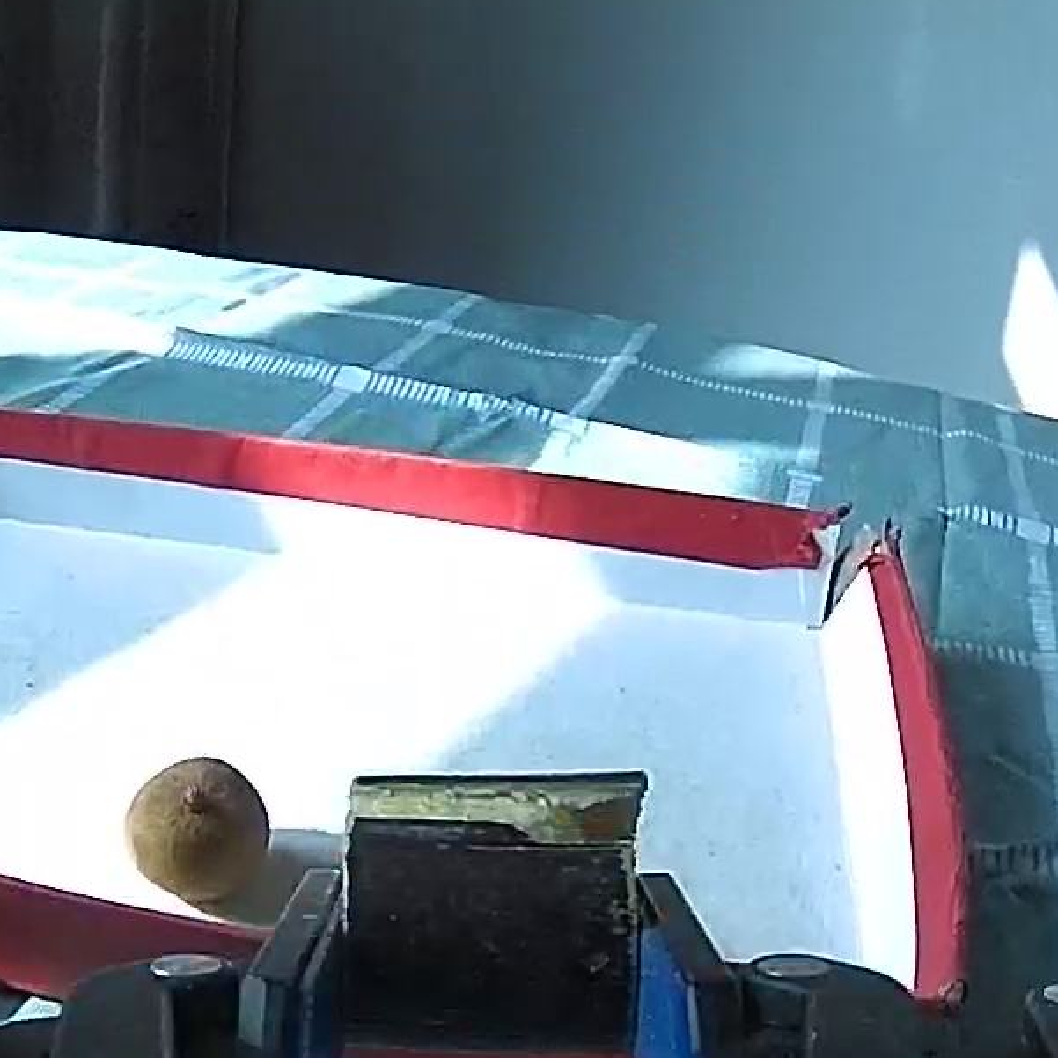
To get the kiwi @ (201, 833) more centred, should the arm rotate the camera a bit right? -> no
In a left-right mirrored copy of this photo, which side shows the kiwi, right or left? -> right
